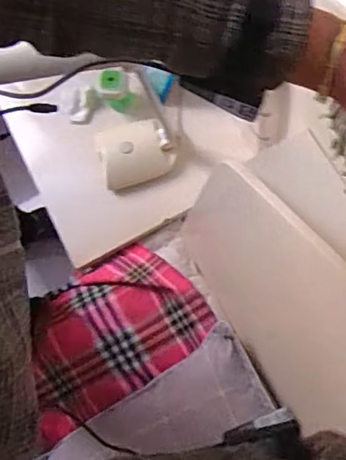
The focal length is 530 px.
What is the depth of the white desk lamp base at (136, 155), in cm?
89.1
